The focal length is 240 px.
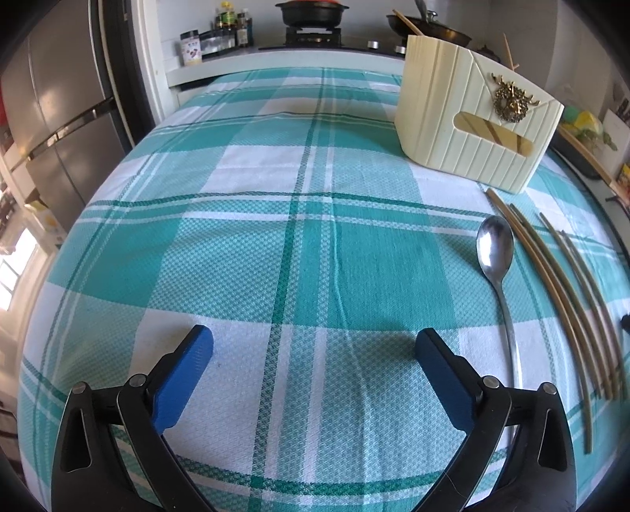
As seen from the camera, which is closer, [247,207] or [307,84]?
[247,207]

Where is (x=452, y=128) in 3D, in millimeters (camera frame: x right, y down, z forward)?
(121, -115, 163)

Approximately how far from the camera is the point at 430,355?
8.9 cm

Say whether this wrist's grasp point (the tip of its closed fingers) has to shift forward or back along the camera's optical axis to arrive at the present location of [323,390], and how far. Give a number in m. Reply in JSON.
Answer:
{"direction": "back", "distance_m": 0.034}

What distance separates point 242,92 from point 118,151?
53.9cm

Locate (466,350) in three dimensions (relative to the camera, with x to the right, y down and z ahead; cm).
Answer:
(8.2, 4.8, 10.6)

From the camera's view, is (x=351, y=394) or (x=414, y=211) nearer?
(x=351, y=394)

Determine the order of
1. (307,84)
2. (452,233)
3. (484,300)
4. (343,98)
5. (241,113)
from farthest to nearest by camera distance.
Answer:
(307,84) > (343,98) > (241,113) > (452,233) > (484,300)

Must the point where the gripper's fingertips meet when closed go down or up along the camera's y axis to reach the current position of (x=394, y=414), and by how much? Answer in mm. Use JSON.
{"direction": "down", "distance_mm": 34}

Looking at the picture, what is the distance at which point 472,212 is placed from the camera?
0.553 ft

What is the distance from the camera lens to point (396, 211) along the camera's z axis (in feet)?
0.537

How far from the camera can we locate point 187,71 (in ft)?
1.435

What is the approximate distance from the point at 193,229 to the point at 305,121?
0.624 ft

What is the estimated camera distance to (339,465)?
0.076 meters

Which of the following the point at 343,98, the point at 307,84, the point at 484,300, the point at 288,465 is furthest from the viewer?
the point at 307,84

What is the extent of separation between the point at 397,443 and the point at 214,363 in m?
0.093

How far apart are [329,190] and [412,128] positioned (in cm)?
10.8

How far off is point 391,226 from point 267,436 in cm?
14.1

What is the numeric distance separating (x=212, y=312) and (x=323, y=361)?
0.062 m

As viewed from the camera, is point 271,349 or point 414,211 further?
point 414,211

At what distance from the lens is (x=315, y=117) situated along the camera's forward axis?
262mm

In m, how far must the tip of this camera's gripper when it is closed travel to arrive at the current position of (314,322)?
0.015

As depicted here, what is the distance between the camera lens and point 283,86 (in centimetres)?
36.4

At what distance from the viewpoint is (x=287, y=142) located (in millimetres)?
221

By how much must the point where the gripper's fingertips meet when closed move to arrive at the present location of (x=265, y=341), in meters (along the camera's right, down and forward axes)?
(-0.022, 0.004, -0.020)

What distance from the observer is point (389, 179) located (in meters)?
0.186

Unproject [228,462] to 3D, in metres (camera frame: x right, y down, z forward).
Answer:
(-0.037, 0.088, 0.074)
